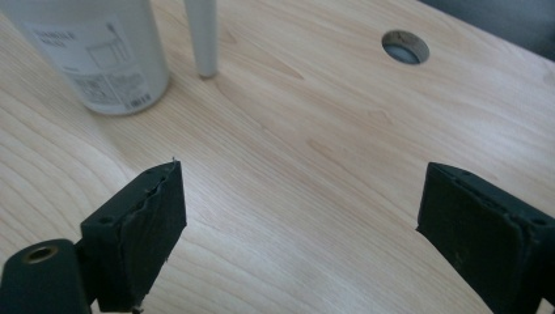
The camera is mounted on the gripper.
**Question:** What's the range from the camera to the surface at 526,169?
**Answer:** 23.1 cm.

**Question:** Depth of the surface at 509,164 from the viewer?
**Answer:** 23.2 cm.

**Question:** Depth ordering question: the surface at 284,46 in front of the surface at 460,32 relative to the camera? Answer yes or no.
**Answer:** Yes.

